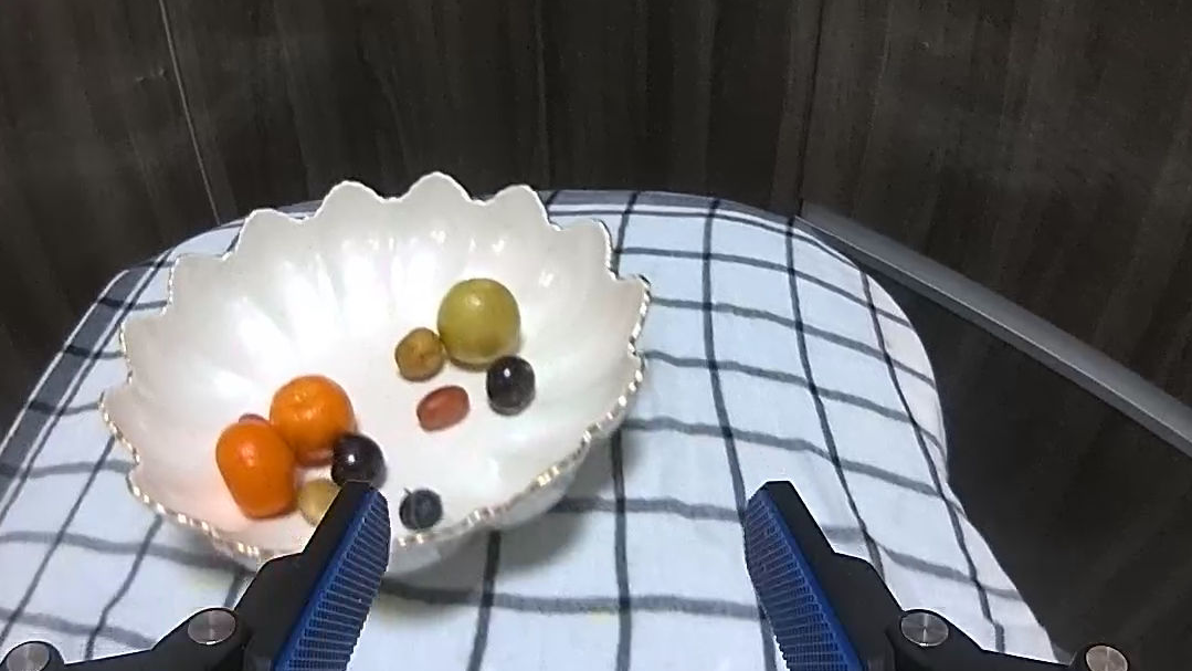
Suppose a half-photo thumbnail must include the part of the white scalloped bowl located at (326, 291). Which half, left or right, should it show?
Left.
Would someone who claims the white scalloped bowl located at (326, 291) lies right of the image centre be mistaken?
Yes.
